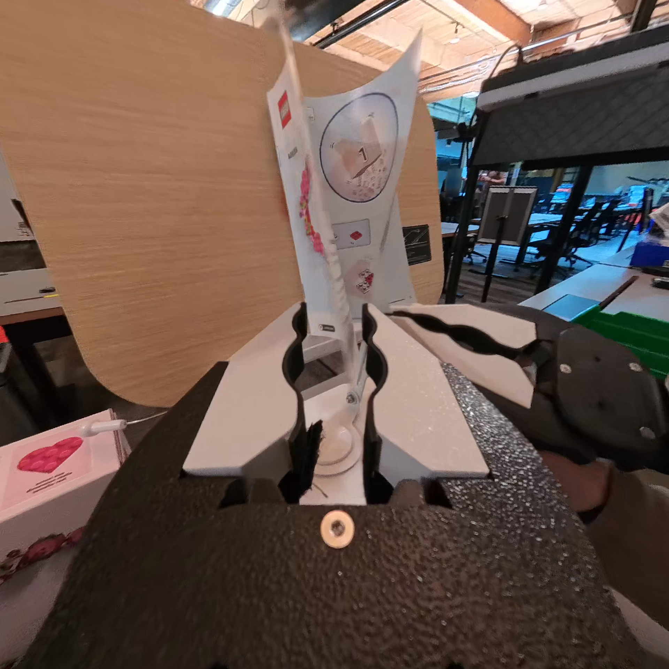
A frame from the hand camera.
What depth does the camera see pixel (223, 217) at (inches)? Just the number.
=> 7.1
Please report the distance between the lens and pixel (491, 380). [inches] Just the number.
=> 6.0
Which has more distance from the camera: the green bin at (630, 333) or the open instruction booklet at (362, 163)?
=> green bin
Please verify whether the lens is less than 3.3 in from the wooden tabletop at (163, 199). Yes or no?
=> no
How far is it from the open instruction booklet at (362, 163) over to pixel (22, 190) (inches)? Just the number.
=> 7.5
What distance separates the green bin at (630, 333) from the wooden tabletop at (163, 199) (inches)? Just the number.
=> 26.7
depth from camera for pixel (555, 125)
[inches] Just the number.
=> 14.0
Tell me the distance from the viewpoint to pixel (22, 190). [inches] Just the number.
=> 5.3
